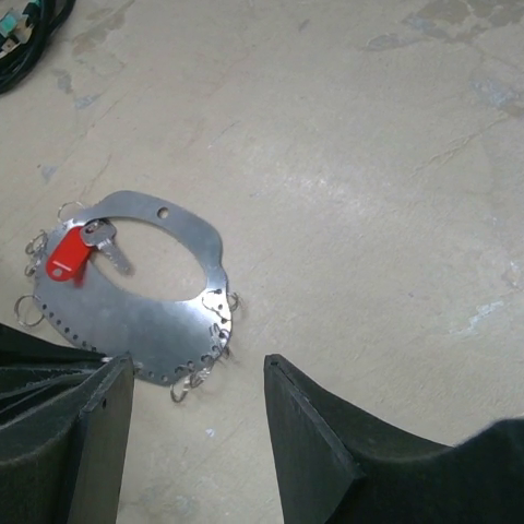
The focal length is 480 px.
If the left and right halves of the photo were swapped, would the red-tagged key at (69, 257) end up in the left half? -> no
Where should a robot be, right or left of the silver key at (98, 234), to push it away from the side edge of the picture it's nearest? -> left
